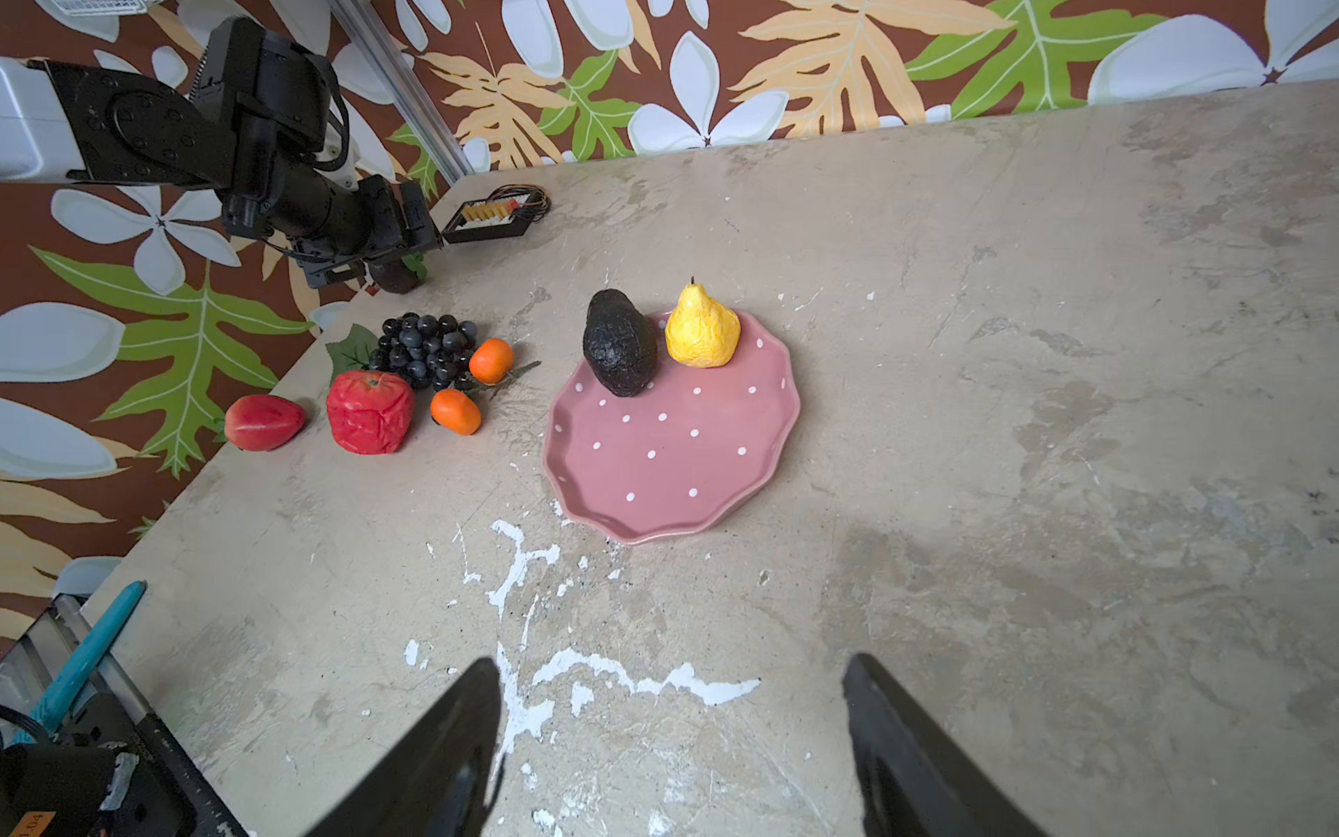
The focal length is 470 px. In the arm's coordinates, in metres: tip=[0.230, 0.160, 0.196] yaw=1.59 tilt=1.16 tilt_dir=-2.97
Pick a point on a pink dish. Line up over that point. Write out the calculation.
Pink dish: pixel (674, 464)
Spot straight below the gripper: (787, 759)
Gap right in the picture ≈ -0.051 m
Gap up in the picture ≈ 0.164 m
Picture right, in the arm's axes = (cos(yaw), sin(yaw)) = (cos(1.59), sin(1.59)) = (-0.019, 1.000)
Picture up, in the arm's axes = (-sin(yaw), cos(yaw)) = (-1.000, -0.019)
Move = gap right · picture right + gap up · picture up = -0.051 · (-0.019, 1.000) + 0.164 · (-1.000, -0.019) = (-0.163, -0.054) m
Goal = tip + move = (0.230, 0.160) + (-0.163, -0.054) = (0.067, 0.106) m
Length of the move = √((-0.163)² + (-0.054)²) = 0.172 m
Already lined up (within 0.02 m)? 0.172 ≥ 0.02, so no
